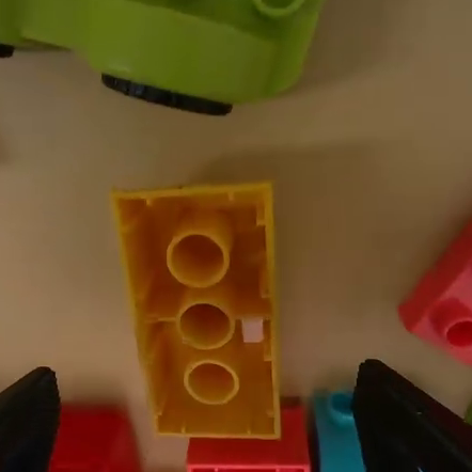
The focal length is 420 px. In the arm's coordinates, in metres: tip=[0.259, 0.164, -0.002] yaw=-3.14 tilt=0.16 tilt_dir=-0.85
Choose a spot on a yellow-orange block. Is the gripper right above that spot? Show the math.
Yellow-orange block: pixel (205, 311)
Going straight down, the gripper lands at: (206, 370)
Offset right in the picture ≈ 0.000 m
Offset up in the picture ≈ 0.013 m
Picture right, in the arm's axes = (cos(yaw), sin(yaw)) = (cos(-3.14), sin(-3.14)) = (-1.000, -0.002)
Picture up, in the arm's axes = (-sin(yaw), cos(yaw)) = (0.002, -1.000)
Move = offset right × picture right + offset up × picture up = 0.000 × (-1.000, -0.002) + 0.013 × (0.002, -1.000) = (0.000, -0.013) m
Target = tip + move = (0.259, 0.164) + (0.000, -0.013) = (0.259, 0.151) m
Distance to move = √(0.000² + (-0.013)²) = 0.013 m
Lined up (within 0.02 m)? 0.013 < 0.02, so yes
